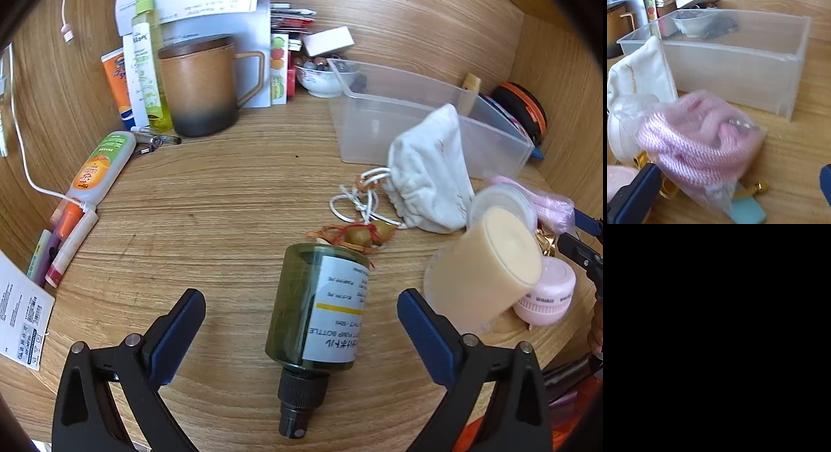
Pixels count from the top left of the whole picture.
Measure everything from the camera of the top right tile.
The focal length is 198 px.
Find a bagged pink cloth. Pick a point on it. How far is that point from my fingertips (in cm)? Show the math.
Where the fingertips would meet: at (741, 166), depth ≈ 12.9 cm
Bagged pink cloth: at (701, 142), depth ≈ 12.4 cm
Forward = object depth − fingertip depth = 12.4 − 12.9 = -0.5 cm
Right of the fingertips ≈ -2.6 cm
Down from the fingertips ≈ -1.7 cm
Straight-line distance = √(forward² + right² + down²) = √((-0.5)² + (-2.6)² + (-1.7)²) = 3.1 cm
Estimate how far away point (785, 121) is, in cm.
21.6
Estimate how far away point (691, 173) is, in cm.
11.6
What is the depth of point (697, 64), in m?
0.215
